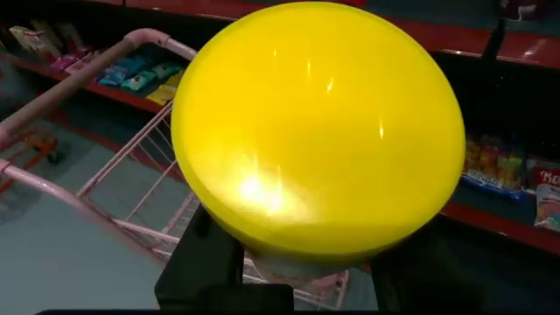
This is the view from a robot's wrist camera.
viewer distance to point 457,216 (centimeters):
70.2
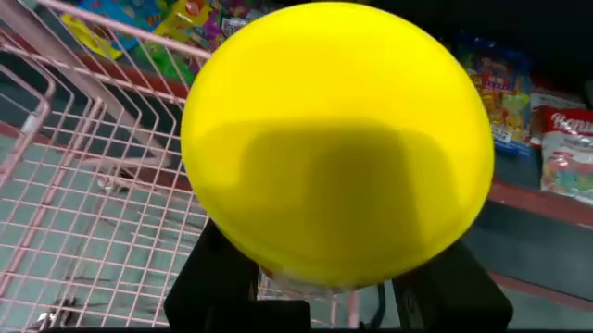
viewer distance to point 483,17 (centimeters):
56.6
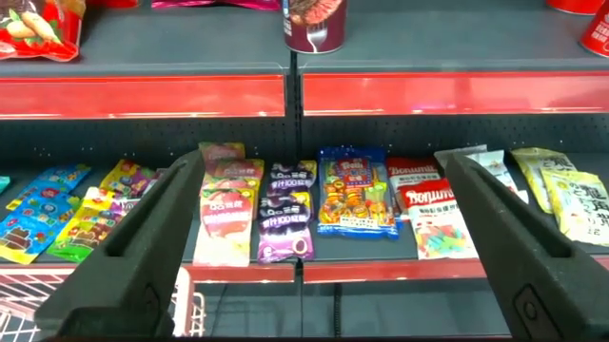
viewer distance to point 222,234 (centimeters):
62.1
